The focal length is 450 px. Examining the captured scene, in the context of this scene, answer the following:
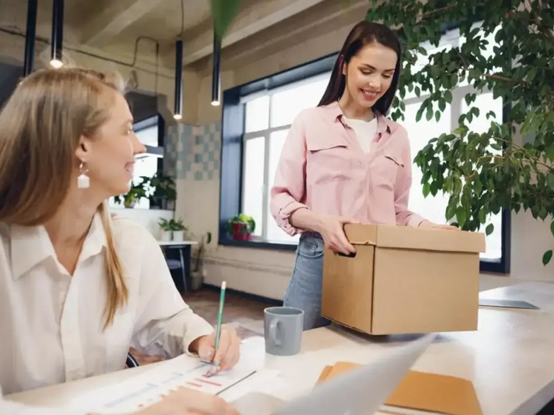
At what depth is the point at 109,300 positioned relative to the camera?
0.91 meters

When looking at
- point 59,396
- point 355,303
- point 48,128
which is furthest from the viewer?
point 355,303

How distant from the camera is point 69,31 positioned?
16.0ft

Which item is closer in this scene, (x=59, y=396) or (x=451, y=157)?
(x=59, y=396)

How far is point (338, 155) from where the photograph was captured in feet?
4.02

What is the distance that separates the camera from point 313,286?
3.95 ft

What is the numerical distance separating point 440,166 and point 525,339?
994 millimetres

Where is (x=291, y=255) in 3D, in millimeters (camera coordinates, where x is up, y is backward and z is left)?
(-472, -4426, -145)

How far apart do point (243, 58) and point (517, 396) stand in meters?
4.86

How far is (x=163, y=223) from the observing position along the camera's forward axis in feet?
17.7

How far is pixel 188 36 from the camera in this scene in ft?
15.3

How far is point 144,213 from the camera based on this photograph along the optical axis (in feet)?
17.6

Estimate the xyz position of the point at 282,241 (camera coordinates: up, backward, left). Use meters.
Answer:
(-0.36, -4.84, -0.06)

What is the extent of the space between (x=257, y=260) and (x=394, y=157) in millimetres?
3644

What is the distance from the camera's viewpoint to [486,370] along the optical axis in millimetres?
834

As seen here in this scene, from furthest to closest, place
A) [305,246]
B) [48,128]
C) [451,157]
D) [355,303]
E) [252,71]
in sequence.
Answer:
[252,71] > [451,157] > [305,246] > [355,303] > [48,128]

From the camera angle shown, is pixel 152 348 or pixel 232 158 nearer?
pixel 152 348

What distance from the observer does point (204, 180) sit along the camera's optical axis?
5.59 m

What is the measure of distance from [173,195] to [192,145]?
2.35ft

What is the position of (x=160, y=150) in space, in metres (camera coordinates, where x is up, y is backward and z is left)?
(0.66, -5.27, 1.36)

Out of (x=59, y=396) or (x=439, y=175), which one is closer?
(x=59, y=396)

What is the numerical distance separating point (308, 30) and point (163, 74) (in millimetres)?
2153

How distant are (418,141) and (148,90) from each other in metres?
3.44
